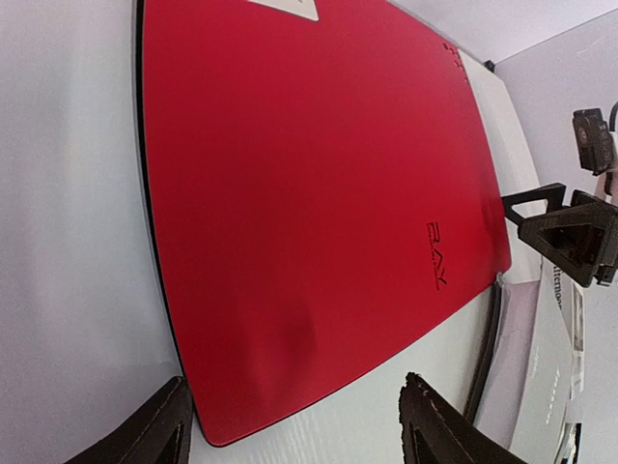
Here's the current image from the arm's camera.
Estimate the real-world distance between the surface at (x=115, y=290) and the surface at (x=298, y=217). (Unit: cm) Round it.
8 cm
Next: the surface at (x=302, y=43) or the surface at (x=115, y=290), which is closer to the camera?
The surface at (x=115, y=290)
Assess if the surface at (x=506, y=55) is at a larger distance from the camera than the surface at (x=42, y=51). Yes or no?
Yes
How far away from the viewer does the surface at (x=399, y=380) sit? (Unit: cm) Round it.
16 cm
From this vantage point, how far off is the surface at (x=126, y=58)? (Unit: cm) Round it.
11 cm
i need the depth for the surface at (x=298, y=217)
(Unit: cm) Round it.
14 cm
